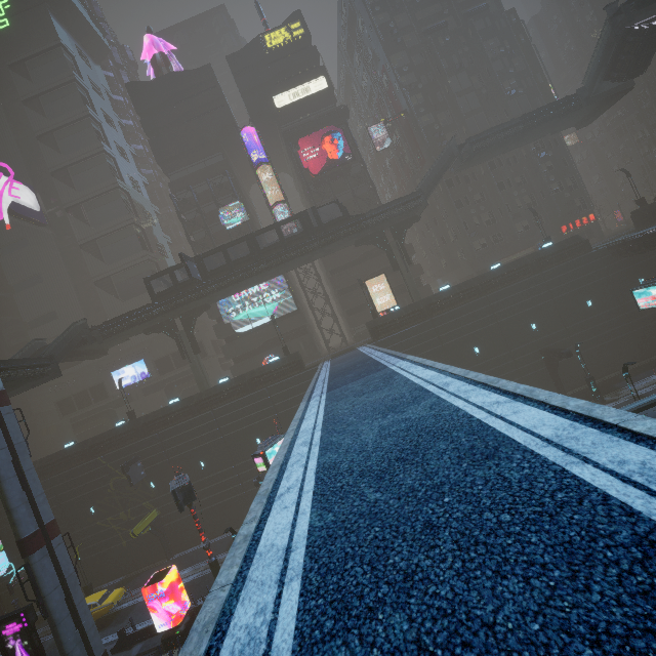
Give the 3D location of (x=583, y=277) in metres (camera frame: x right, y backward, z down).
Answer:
(25.58, -32.81, -5.08)

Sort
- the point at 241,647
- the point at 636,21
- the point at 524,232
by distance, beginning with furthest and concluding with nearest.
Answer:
the point at 524,232 → the point at 636,21 → the point at 241,647

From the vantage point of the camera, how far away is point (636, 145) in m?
63.5

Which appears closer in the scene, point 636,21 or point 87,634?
point 87,634

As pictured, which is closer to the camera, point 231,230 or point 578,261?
point 578,261

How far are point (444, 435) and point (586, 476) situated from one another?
7.03 ft

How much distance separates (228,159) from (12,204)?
2939 centimetres

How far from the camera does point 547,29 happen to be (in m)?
71.6

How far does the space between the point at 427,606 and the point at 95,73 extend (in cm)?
8480

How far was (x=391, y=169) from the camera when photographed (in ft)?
192

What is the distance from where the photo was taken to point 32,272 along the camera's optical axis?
49.4 m

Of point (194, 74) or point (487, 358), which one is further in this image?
point (194, 74)

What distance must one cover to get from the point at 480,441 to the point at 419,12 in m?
63.1

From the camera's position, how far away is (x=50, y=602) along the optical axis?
19281 millimetres

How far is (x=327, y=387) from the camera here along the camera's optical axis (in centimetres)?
1467

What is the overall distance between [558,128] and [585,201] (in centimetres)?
1210

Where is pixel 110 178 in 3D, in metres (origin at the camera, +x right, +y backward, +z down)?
(-33.27, -50.09, -22.78)

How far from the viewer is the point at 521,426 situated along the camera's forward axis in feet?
14.1

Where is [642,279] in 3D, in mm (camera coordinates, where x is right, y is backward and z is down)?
(31368, -32750, -4861)

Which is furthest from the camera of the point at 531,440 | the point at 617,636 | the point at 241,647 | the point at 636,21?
the point at 636,21

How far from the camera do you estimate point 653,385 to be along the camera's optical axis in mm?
27391

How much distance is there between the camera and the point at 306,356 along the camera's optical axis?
43.8 metres

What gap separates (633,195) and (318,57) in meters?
69.6
